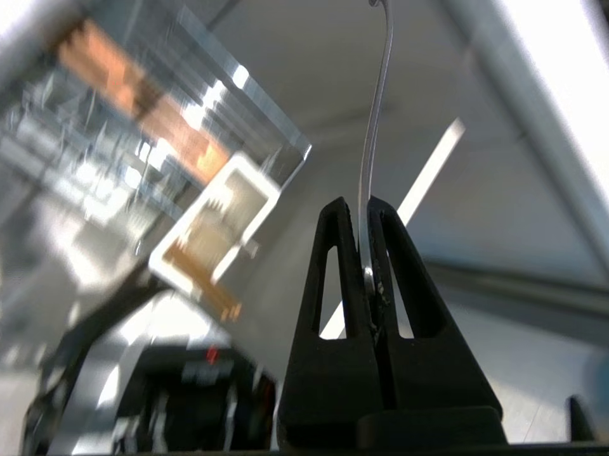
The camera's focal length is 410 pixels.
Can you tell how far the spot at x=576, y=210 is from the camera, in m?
0.485 meters

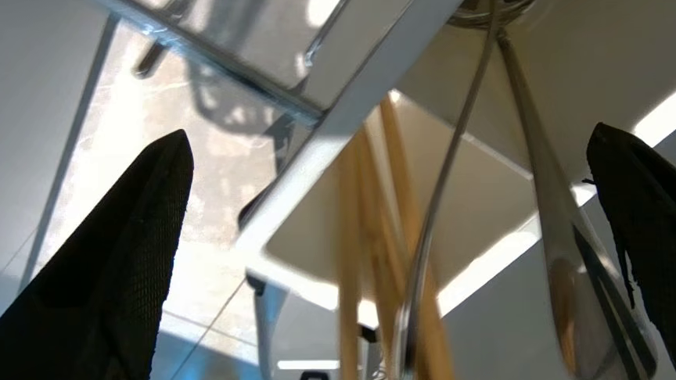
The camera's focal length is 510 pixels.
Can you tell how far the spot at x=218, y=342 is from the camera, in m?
1.209 meters

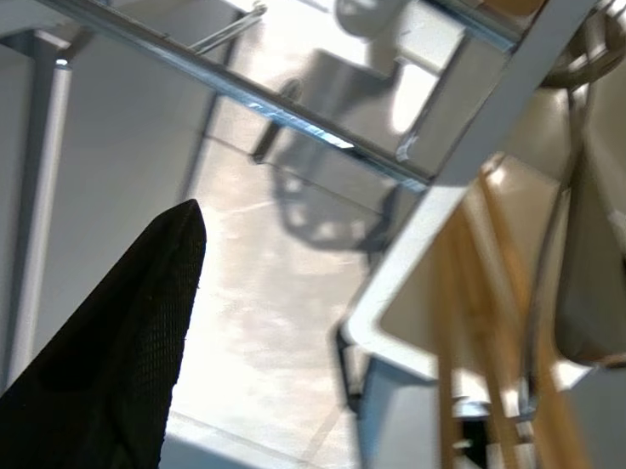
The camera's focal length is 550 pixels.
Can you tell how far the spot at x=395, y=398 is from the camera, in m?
0.665 meters

